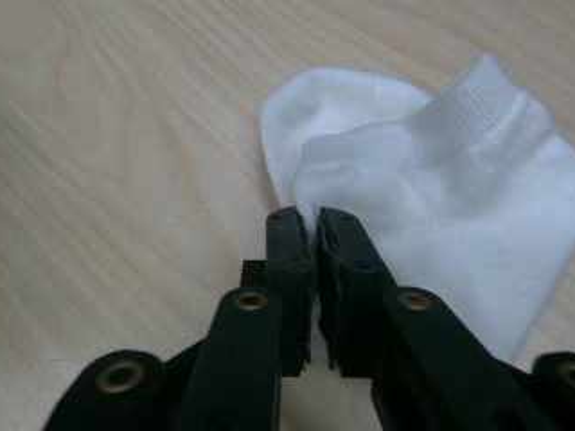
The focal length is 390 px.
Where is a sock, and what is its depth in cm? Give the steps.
Position in the image: (469, 189)
Edges: (299, 75), (570, 258)
Size in the image = sqrt((570 - 299)^2 + (258 - 75)^2) = 327 px
True size: about 8.4 cm
Distance = focal length * true size / size in the image = 390 * 8.4 / 327 = 10.0 cm
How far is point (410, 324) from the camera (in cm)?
6.2
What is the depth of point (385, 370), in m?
0.068
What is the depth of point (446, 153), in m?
0.092
